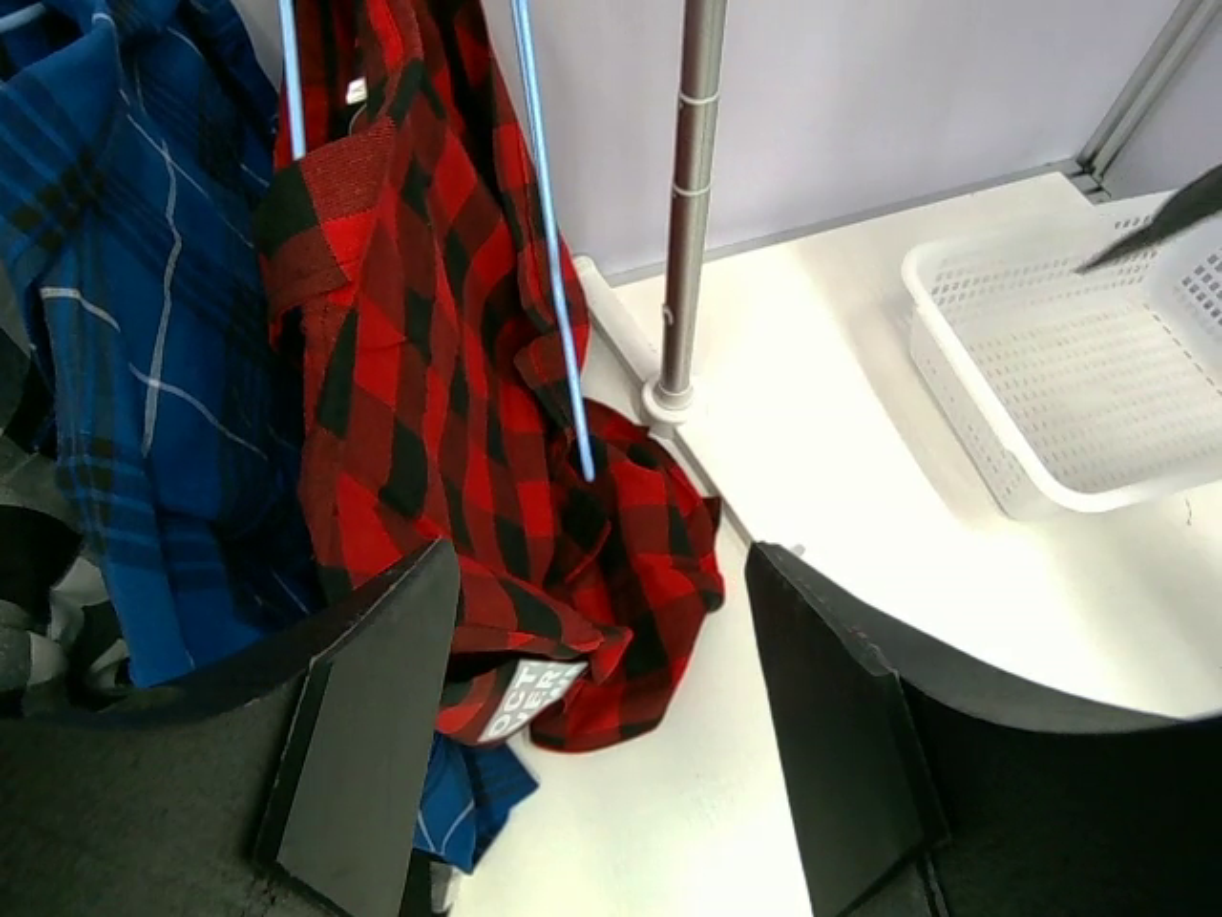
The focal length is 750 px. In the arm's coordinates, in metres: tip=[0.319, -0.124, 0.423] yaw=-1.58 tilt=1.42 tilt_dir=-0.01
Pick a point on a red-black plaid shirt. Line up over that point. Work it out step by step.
Red-black plaid shirt: at (442, 383)
Going straight down, the gripper lands at: (595, 815)
Gap right in the picture ≈ -0.084 m
Gap up in the picture ≈ 0.174 m
Picture right, in the arm's axes = (cos(yaw), sin(yaw)) = (cos(-1.58), sin(-1.58)) = (-0.009, -1.000)
Picture up, in the arm's axes = (-sin(yaw), cos(yaw)) = (1.000, -0.009)
Move = gap right × picture right + gap up × picture up = -0.084 × (-0.009, -1.000) + 0.174 × (1.000, -0.009) = (0.175, 0.082) m
Target = tip + move = (0.319, -0.124) + (0.175, 0.082) = (0.494, -0.042) m
Length of the move = √(0.175² + 0.082²) = 0.193 m
Lined up before the move (within 0.02 m)? 0.193 ≥ 0.02, so no
